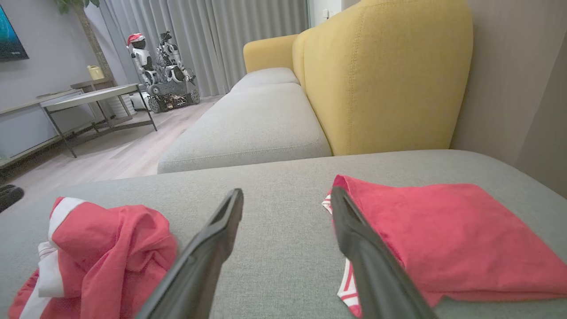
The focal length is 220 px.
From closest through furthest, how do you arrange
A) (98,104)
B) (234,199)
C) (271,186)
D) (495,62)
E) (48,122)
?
(234,199) < (271,186) < (495,62) < (48,122) < (98,104)

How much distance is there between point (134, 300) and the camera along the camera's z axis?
0.206m

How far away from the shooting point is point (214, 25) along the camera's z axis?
317.4cm

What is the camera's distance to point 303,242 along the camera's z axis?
0.267 m

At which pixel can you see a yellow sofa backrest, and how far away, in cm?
(381, 75), 49.1 cm

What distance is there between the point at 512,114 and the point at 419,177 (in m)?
0.280

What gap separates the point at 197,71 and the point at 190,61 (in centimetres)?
16.7

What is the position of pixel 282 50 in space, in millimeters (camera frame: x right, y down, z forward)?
(-16, -1491, 2549)

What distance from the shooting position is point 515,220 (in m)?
0.233

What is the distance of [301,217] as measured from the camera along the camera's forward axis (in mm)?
303

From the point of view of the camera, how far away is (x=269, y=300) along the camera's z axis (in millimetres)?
217

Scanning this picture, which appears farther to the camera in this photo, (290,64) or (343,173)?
(290,64)

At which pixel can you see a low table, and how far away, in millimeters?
(88, 95), 1769 millimeters

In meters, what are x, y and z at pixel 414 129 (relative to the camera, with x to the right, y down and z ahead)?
(0.334, -0.123, 0.554)

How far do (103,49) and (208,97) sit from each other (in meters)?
1.557

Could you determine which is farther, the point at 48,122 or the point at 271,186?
the point at 48,122

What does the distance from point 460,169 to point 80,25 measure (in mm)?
4155

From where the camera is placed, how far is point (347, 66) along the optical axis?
51.2cm

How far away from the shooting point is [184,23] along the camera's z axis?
3.144 m
